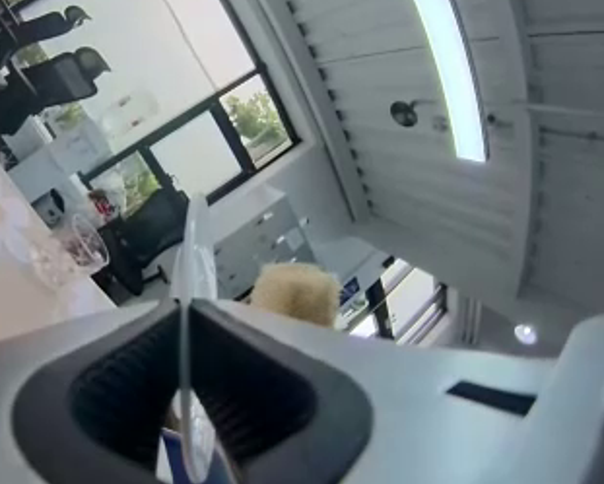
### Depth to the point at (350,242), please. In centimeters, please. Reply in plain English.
The depth of the point at (350,242) is 362.7 cm.

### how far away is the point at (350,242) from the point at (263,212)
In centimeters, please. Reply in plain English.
The real-world distance between the point at (263,212) and the point at (350,242) is approximately 146.3 cm.

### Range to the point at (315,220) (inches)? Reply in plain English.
Measured from the camera, the point at (315,220) is 127.5 in away.

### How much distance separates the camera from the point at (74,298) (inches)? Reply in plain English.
The point at (74,298) has a depth from the camera of 15.2 in.

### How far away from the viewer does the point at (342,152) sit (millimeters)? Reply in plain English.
Seen from the camera, the point at (342,152) lies at a depth of 3106 mm.

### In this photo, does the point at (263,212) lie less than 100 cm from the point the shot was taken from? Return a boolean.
False

